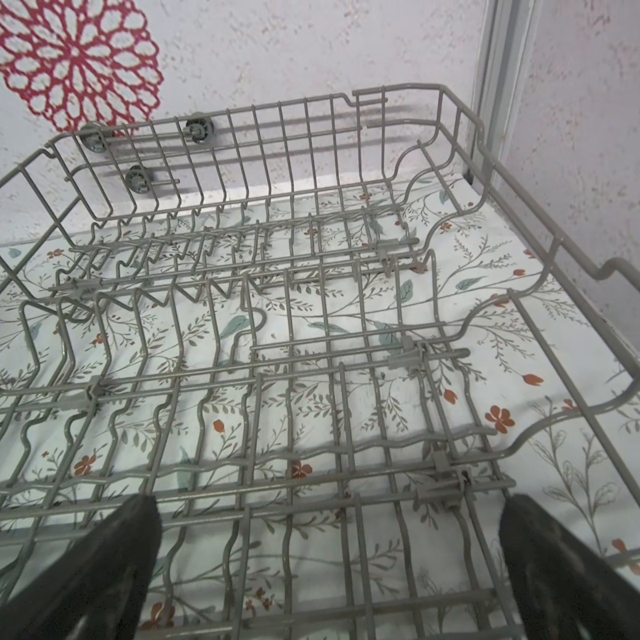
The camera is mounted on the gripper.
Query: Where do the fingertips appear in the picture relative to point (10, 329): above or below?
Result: below
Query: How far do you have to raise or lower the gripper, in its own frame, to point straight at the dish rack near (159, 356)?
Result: down 0.070 metres
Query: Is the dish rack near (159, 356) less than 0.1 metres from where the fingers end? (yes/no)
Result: no
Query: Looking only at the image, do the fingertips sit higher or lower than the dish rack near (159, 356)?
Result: lower
